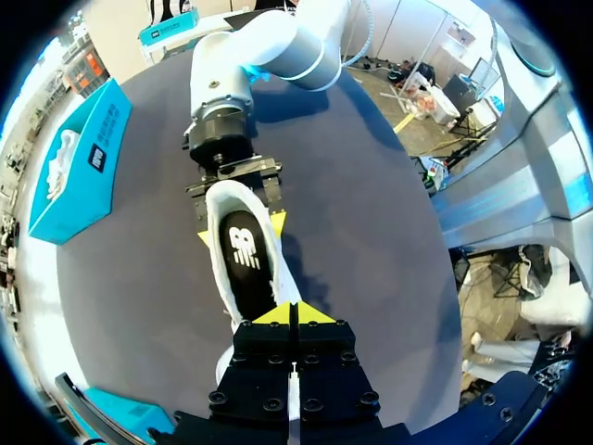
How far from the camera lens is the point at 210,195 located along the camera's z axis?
6.97 inches

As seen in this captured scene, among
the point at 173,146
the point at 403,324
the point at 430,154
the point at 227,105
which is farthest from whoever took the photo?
the point at 430,154

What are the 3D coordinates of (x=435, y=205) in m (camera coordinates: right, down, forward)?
(0.552, -0.085, 0.621)

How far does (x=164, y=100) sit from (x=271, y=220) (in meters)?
0.475

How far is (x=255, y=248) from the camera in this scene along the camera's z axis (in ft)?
0.796

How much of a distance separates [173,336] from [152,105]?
55.8cm

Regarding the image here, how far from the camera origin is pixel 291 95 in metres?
0.367

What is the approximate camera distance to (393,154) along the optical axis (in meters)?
0.346

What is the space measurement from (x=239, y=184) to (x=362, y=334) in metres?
0.273

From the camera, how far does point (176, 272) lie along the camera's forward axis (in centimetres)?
26.2

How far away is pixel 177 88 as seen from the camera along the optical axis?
0.368 meters

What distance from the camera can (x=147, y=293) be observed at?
24.7 cm

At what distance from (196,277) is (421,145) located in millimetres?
1837

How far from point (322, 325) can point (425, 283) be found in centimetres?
30.1

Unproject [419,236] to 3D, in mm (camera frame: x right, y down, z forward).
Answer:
(226, 18, 305)

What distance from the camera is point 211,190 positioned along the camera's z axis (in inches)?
6.87

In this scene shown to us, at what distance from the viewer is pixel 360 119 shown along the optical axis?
1.192 ft

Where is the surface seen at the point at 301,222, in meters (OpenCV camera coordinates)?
(0.010, -0.008, 0.297)

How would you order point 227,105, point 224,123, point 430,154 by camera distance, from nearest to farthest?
1. point 224,123
2. point 227,105
3. point 430,154

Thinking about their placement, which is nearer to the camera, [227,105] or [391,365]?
[227,105]

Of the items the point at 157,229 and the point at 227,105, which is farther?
the point at 157,229

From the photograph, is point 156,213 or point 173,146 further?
point 173,146

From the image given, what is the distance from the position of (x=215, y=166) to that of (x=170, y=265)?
17.5 centimetres
